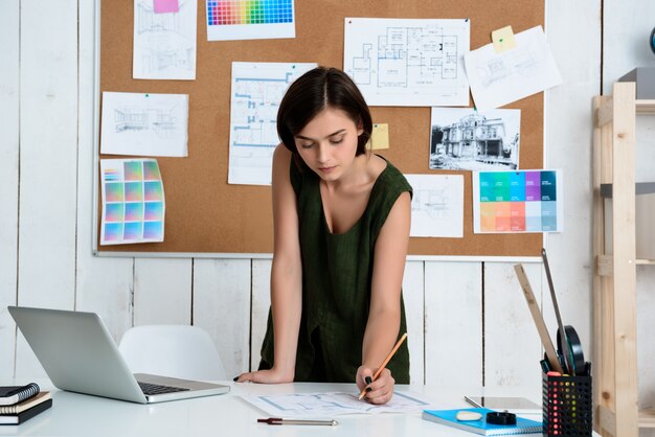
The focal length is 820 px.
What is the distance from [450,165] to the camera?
109 inches

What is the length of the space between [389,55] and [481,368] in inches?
43.6

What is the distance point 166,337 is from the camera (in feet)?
7.50

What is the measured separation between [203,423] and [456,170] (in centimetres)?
167

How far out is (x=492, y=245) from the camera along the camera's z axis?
9.02 feet

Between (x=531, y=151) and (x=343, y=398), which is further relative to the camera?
(x=531, y=151)

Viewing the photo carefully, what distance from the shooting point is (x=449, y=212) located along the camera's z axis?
9.04 ft

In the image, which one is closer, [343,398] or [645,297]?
[343,398]

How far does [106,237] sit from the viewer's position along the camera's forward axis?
9.11 ft

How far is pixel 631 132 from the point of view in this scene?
2.50 m

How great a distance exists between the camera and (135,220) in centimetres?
278

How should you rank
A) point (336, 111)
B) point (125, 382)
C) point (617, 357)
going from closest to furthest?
point (125, 382), point (336, 111), point (617, 357)

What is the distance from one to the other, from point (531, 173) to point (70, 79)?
63.0 inches

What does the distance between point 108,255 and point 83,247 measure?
96 millimetres

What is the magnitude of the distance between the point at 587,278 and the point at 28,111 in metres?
1.99

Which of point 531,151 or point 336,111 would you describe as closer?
point 336,111

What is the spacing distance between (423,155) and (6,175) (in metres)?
1.43

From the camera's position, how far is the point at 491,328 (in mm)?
2777

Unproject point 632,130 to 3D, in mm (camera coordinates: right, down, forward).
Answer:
(932, -270, 2504)

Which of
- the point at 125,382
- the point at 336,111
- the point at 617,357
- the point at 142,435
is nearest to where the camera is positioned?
the point at 142,435

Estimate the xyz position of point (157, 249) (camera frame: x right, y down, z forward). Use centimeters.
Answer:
(-58, 10, 278)

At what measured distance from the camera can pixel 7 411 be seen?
130cm

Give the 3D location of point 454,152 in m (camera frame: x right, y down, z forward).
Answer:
(0.43, -0.22, 2.76)
